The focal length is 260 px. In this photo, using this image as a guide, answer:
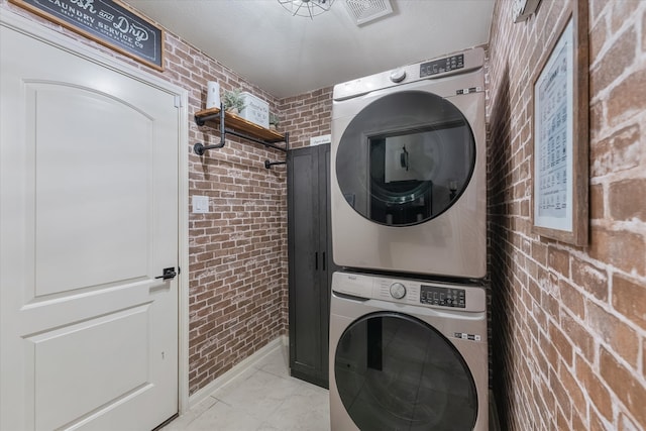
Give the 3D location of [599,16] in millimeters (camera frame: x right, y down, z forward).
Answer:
(518, -373, 493)

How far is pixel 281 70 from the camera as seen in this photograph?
2.43 metres

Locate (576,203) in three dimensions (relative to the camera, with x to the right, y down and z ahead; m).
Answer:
(0.53, -0.03, 0.55)

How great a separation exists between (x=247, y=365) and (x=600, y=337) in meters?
2.62

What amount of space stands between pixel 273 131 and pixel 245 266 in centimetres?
134

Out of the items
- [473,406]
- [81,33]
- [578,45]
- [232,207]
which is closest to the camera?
[578,45]

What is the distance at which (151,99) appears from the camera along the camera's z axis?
177 centimetres

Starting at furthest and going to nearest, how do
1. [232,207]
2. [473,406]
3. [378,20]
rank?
[232,207] > [378,20] > [473,406]

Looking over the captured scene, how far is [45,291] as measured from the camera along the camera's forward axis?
52.5 inches

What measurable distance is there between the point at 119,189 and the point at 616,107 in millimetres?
2077

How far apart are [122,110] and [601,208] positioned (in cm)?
218

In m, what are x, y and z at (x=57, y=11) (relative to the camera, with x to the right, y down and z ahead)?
(-1.40, -1.08, 1.38)

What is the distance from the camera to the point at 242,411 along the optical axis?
1.93 meters

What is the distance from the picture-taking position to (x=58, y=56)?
54.4 inches

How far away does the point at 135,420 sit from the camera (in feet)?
5.46

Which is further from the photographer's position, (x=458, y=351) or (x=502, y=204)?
(x=502, y=204)

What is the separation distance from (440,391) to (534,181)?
963 mm

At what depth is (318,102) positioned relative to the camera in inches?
112

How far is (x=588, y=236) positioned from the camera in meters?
0.53

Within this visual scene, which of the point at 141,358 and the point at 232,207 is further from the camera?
the point at 232,207

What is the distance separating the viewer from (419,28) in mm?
1894

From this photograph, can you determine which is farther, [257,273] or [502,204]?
[257,273]

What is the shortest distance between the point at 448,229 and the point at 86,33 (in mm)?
2215
